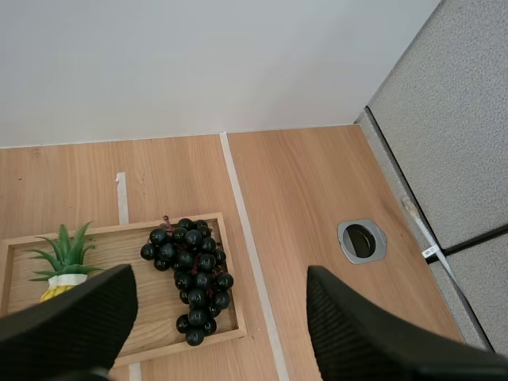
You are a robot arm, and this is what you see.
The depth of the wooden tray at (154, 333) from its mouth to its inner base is 1.6 centimeters.
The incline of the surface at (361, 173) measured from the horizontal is 0 degrees.
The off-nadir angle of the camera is 31 degrees.
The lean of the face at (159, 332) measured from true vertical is 89 degrees.
